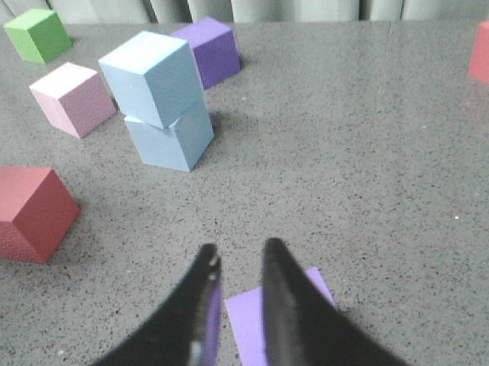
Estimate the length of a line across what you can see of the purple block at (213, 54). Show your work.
True size ~ 8.1 cm
Endpoints: (196, 22), (226, 77)
Apparent size = sqrt((226 - 196)**2 + (77 - 22)**2) = 63 px
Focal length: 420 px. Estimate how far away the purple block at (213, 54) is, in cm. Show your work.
Depth = focal length * true size / apparent size = 420 * 8.1 / 63 = 54.0 cm
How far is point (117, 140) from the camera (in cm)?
49.4
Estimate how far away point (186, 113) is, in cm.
41.0
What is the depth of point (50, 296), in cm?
35.1
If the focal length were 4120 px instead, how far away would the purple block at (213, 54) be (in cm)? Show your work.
Depth = focal length * true size / apparent size = 4120 * 8.1 / 63 = 529.7 cm
